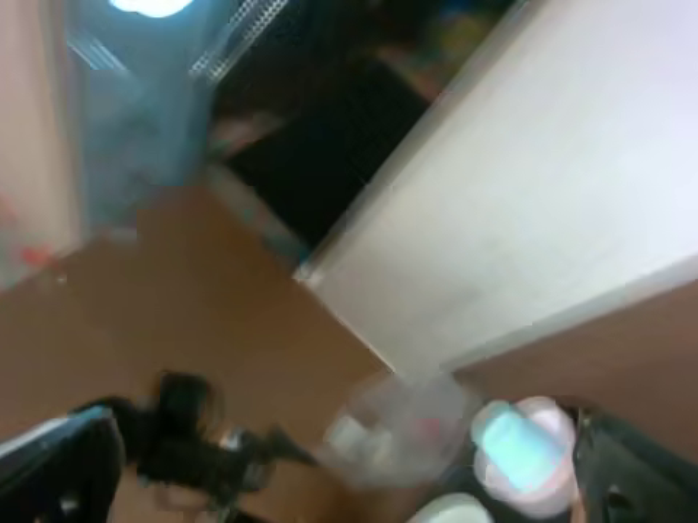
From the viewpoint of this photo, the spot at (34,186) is 99.1 cm away.
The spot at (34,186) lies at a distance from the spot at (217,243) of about 42.7 cm.
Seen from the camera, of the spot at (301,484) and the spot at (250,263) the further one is the spot at (250,263).
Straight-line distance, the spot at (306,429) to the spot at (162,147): 71.6 cm.
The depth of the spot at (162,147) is 102.0 cm.
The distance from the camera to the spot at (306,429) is 110.1 cm.
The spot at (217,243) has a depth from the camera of 124.2 cm.
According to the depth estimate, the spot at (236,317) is 117.6 cm from the camera.
